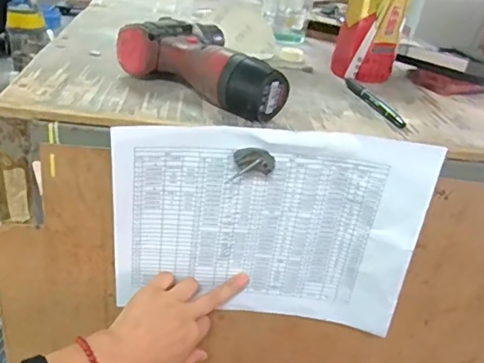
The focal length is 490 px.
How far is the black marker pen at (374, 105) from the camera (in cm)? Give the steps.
Edge pixels: (344, 79), (406, 127)
True size across the line of sight ≈ 8.7 cm
Apparent size = √((406 - 344)² + (127 - 79)²) = 78 px
Depth = focal length × true size / apparent size = 490 × 8.7 / 78 = 54.7 cm
